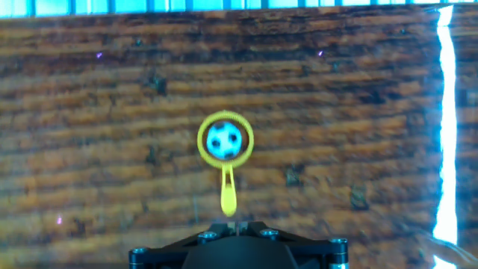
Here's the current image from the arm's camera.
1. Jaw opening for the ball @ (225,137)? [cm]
Around 3.5 centimeters across.
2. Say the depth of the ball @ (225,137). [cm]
It's 33.0 centimeters away.
